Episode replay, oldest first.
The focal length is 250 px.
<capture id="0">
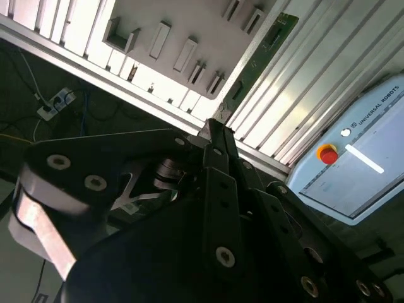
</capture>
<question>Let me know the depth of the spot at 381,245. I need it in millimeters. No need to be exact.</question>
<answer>1974 mm</answer>
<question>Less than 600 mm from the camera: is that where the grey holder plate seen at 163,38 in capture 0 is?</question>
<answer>yes</answer>
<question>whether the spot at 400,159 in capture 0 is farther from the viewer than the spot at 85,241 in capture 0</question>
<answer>yes</answer>
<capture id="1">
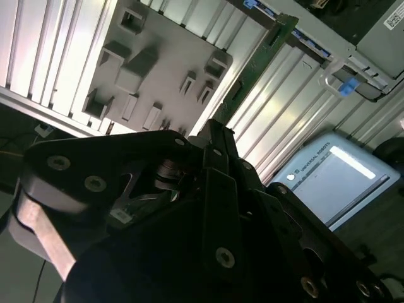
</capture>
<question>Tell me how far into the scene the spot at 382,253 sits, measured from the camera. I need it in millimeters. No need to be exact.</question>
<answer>2070 mm</answer>
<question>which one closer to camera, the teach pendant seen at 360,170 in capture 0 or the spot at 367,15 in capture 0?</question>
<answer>the spot at 367,15 in capture 0</answer>
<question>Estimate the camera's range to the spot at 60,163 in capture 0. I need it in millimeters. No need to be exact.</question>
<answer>74 mm</answer>
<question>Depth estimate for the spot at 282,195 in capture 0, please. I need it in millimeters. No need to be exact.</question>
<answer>119 mm</answer>
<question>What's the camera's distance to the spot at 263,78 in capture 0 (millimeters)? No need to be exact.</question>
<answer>434 mm</answer>
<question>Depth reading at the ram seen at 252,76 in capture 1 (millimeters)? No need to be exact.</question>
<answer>167 mm</answer>
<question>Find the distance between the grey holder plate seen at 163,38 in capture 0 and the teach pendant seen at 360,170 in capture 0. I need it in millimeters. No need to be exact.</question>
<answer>448 mm</answer>
